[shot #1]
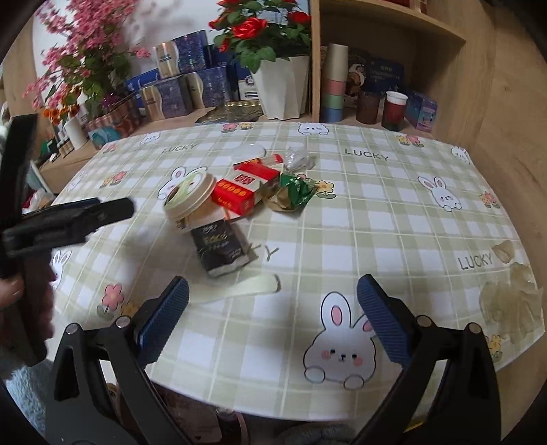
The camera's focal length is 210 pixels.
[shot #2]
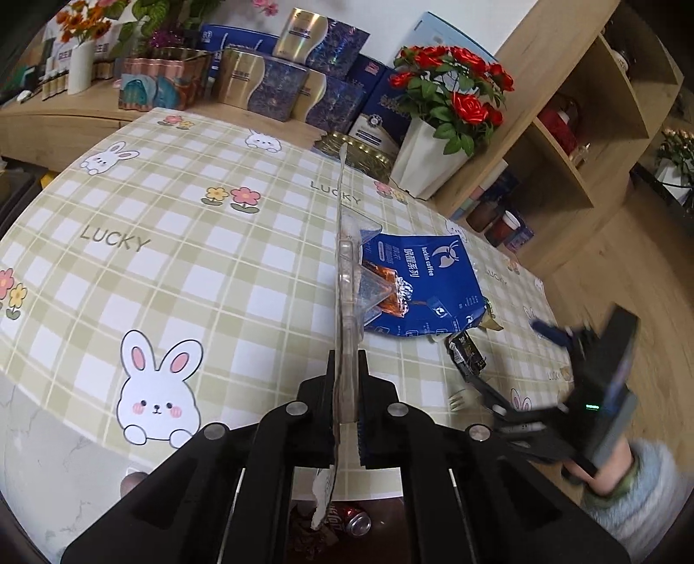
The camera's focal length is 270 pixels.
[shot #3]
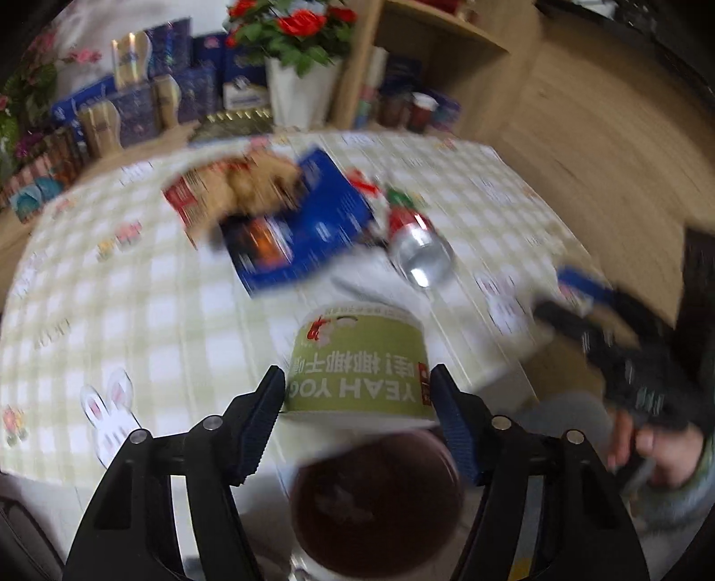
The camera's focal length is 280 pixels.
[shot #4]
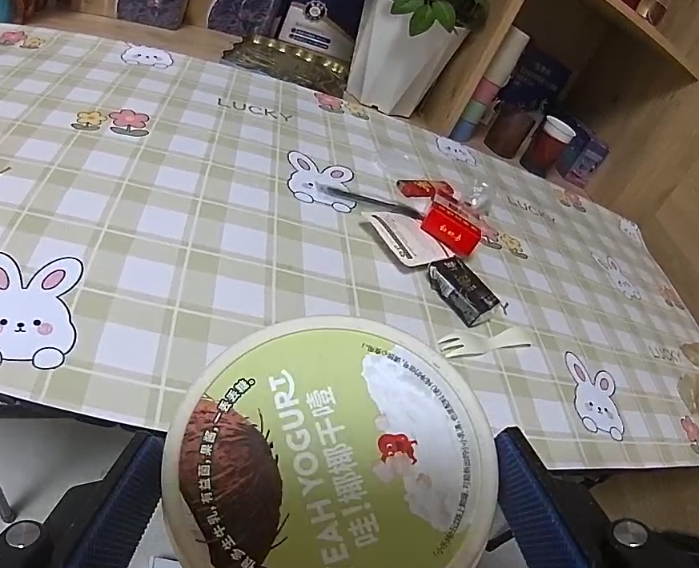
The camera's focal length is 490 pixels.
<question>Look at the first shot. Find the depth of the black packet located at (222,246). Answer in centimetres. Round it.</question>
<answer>About 23 cm.</answer>
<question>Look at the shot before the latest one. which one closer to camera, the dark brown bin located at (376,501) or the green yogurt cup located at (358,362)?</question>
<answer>The green yogurt cup.</answer>
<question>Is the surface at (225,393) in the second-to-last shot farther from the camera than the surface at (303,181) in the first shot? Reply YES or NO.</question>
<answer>NO.</answer>
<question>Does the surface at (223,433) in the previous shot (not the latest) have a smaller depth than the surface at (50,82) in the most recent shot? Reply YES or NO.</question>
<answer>YES.</answer>
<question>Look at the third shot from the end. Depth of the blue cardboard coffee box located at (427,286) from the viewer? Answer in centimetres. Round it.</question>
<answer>About 31 cm.</answer>
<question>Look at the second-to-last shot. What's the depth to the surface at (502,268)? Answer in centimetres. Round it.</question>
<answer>About 37 cm.</answer>
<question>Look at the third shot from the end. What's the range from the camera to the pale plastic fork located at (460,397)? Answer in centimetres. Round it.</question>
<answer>About 29 cm.</answer>
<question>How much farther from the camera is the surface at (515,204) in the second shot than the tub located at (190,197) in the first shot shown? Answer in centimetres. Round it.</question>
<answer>64 cm.</answer>
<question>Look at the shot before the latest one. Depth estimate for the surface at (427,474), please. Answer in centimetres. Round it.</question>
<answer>About 40 cm.</answer>
